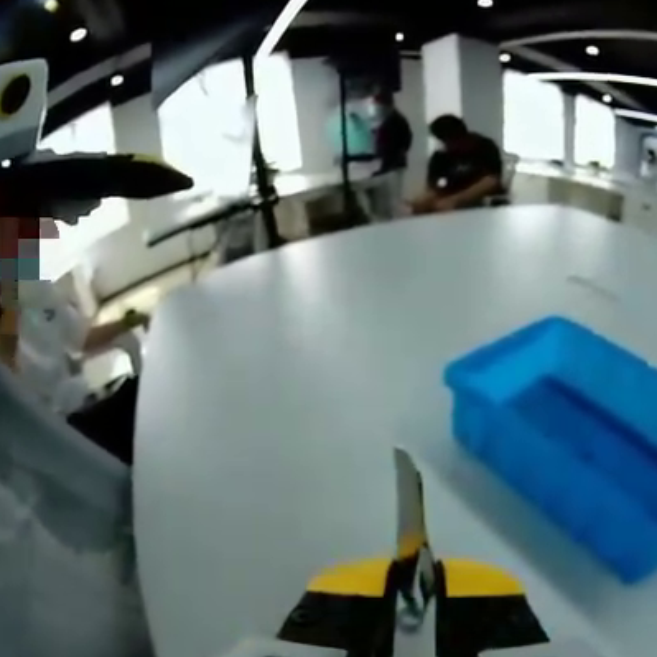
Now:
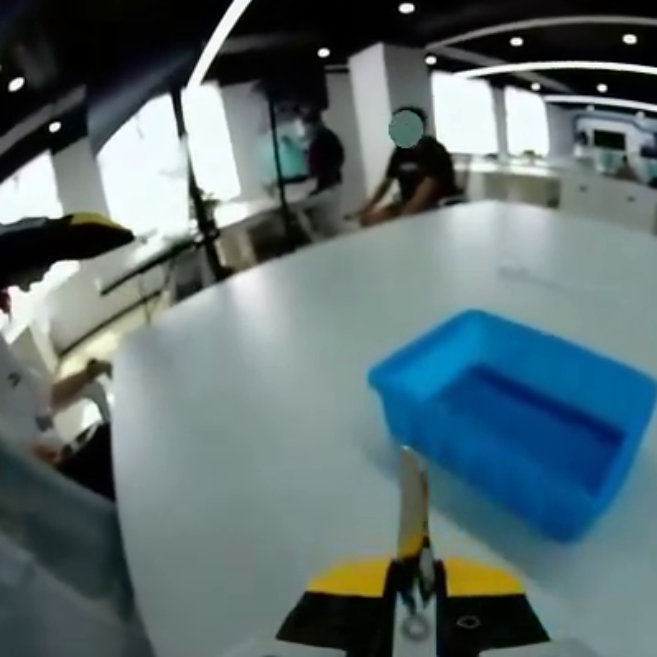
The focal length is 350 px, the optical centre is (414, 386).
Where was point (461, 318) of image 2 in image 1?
[543, 324]
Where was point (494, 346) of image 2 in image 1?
[574, 359]
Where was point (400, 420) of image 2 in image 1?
[471, 424]
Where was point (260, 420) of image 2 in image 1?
[307, 400]
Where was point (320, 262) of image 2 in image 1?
[383, 242]
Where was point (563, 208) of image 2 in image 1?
[627, 224]
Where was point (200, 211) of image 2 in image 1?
[261, 176]
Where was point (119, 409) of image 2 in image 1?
[151, 365]
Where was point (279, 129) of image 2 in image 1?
[348, 105]
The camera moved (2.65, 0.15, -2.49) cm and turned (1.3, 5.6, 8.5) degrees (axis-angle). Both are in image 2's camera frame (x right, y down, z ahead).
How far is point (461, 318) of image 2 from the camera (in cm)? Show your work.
Match in image 1: (543, 324)
Lens distortion: too large to triangulate
Estimated depth ≈ 28.3 cm
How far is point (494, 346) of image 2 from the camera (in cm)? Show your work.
Match in image 1: (574, 359)
Lens distortion: too large to triangulate
Estimated depth ≈ 28.5 cm
